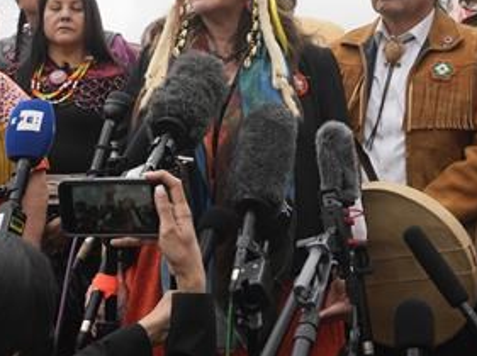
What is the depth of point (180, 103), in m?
1.710
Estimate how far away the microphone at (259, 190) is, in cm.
169.0
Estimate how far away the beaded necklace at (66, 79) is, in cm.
286.0
